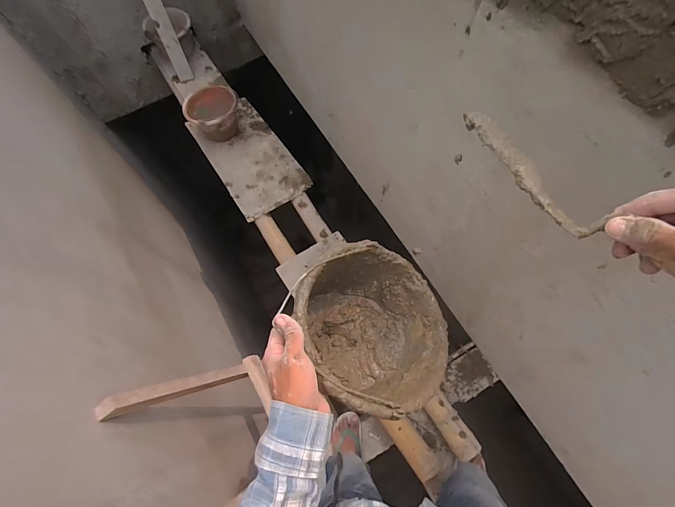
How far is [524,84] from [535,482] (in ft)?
5.942

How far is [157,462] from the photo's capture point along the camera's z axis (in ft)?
3.121

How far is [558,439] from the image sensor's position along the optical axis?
108.9 cm

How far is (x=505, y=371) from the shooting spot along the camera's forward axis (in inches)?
47.48

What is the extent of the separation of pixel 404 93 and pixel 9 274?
3.681 ft

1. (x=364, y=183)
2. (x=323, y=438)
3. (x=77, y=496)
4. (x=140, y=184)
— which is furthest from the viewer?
(x=140, y=184)

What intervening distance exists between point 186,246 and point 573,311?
2647 mm

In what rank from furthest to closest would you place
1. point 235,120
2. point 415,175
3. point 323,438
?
1. point 235,120
2. point 415,175
3. point 323,438

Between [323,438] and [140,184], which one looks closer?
[323,438]

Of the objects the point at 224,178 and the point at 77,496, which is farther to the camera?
the point at 224,178

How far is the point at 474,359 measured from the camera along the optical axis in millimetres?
1329

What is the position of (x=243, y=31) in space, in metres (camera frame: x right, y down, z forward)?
(-0.619, -1.454, 2.182)

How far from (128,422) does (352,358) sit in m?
0.781

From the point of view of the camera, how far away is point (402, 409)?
41.0cm

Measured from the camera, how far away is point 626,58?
1.351 feet

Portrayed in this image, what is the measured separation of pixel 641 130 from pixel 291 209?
4.057ft

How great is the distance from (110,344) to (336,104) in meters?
1.221

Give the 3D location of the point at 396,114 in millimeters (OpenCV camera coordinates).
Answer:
(175, -412, 982)

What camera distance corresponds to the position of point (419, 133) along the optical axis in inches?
36.37

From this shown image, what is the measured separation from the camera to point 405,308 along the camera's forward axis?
0.562 metres

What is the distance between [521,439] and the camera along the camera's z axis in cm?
165.4

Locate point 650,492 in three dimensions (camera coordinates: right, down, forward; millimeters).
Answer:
(775, 592, 823)

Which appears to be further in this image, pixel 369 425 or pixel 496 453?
pixel 496 453
